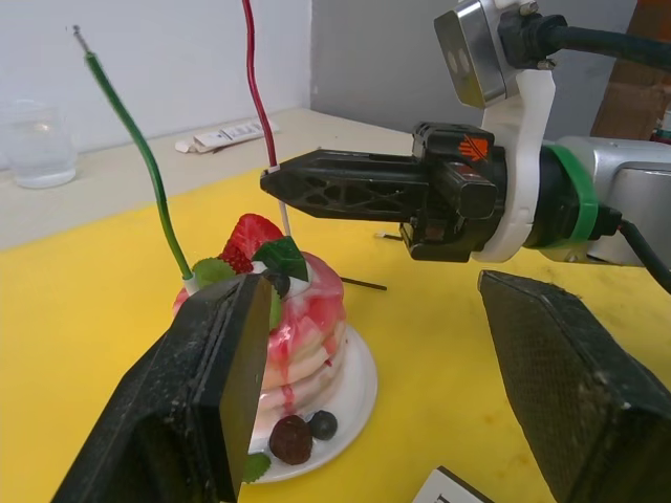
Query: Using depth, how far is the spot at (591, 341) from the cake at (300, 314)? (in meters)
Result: 0.130
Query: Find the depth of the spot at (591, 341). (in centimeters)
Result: 6.5
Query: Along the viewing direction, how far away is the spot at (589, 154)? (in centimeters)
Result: 18.0
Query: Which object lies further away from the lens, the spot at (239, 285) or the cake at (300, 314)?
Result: cake at (300, 314)
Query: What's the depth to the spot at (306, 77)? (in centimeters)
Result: 93.2
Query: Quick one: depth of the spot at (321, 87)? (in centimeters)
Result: 93.7
